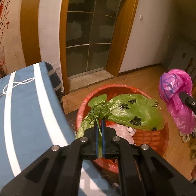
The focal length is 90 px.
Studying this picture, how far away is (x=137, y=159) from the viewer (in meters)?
0.060

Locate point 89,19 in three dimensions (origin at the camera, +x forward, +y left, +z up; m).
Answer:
(0.906, 0.123, 1.043)

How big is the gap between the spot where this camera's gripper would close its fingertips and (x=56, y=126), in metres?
0.108

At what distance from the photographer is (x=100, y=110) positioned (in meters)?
0.111

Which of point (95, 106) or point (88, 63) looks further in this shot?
point (88, 63)

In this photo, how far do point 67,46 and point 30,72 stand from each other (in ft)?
3.125

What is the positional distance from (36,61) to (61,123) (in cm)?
79.5

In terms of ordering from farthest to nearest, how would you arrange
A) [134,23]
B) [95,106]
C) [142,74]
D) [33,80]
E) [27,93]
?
[142,74] > [134,23] > [33,80] > [27,93] > [95,106]

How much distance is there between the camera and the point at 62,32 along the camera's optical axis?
0.640 m

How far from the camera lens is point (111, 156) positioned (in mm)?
61

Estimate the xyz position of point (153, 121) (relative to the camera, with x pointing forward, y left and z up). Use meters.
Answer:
(0.109, -0.077, -0.033)

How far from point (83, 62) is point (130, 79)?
95.3 centimetres

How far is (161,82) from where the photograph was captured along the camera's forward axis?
5.03 inches

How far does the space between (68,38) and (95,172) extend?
1289 millimetres

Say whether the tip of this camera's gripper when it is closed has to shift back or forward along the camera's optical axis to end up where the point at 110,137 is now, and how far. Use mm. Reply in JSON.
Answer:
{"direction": "back", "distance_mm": 52}

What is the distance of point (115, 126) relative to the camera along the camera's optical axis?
1.097 ft

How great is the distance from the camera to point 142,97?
13.4cm

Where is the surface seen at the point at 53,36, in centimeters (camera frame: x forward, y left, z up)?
(62.7, 40.0, 54.9)

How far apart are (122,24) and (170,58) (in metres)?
3.181

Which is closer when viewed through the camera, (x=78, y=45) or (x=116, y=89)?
(x=116, y=89)

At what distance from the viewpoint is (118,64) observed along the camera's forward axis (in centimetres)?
148.4

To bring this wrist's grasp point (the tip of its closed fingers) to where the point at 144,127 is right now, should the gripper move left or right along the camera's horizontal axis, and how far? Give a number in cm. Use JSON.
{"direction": "right", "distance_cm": 6.1}

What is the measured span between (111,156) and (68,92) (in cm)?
126.7

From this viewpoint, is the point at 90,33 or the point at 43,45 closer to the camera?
the point at 43,45

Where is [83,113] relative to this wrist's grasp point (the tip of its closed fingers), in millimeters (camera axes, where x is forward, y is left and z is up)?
(93, 39, -2)

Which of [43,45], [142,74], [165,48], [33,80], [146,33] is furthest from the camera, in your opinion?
[165,48]

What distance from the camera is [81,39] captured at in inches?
42.78
